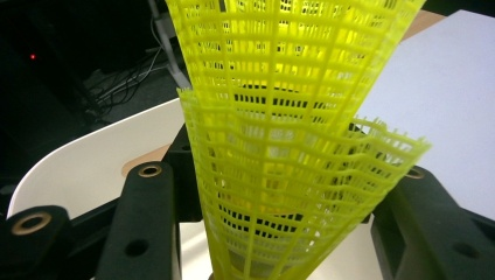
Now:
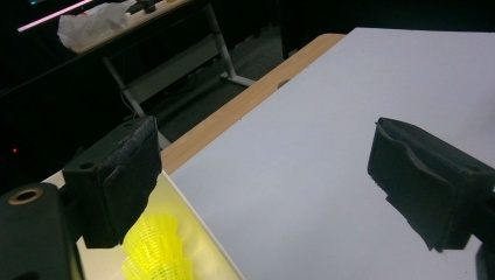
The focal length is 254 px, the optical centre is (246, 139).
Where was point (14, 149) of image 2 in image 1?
[32, 56]
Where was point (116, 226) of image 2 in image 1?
on the gripper
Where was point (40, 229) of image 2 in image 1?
on the gripper
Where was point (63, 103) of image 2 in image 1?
[91, 17]
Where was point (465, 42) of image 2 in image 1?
out of view
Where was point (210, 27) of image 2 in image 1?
out of view
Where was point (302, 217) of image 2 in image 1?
hidden
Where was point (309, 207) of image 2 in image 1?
hidden
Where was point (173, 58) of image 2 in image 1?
out of view
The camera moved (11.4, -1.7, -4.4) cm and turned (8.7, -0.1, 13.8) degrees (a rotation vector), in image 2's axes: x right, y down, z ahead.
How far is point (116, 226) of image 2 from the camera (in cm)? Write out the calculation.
Match in image 1: it moves with the camera, so can't triangulate
Depth ≈ 7.0 cm
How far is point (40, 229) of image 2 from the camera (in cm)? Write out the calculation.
Match in image 1: it moves with the camera, so can't triangulate
Depth ≈ 5.1 cm
